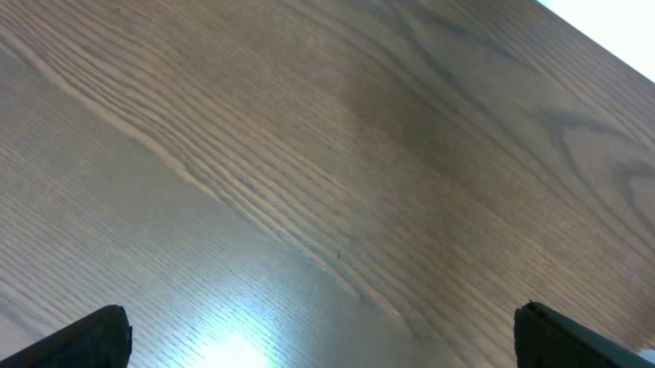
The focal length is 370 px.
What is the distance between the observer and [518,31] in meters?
0.375

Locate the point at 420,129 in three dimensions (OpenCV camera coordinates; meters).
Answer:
(0.092, -0.054, 0.363)

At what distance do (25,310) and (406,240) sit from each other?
35.4 cm

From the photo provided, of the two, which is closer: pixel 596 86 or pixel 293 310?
pixel 293 310

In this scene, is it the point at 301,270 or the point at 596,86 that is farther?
the point at 596,86

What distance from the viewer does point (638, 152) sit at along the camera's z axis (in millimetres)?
364

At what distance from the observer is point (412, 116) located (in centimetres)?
36.4

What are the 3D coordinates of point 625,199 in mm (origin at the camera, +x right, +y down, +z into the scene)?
(300, 16, 359)

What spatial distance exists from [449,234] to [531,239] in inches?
3.24

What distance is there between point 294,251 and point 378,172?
110 mm

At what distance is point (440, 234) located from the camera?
352 millimetres

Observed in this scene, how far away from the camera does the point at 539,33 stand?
0.376 m

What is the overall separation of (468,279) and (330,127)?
198mm

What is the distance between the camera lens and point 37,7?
368mm

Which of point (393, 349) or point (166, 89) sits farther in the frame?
point (166, 89)

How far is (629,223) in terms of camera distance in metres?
0.357

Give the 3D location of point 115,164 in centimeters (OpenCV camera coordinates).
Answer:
(-20.0, -1.8, 35.3)

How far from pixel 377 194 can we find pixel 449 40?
0.570ft

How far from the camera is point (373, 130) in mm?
362

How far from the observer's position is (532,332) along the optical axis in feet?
0.248

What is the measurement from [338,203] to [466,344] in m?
0.180
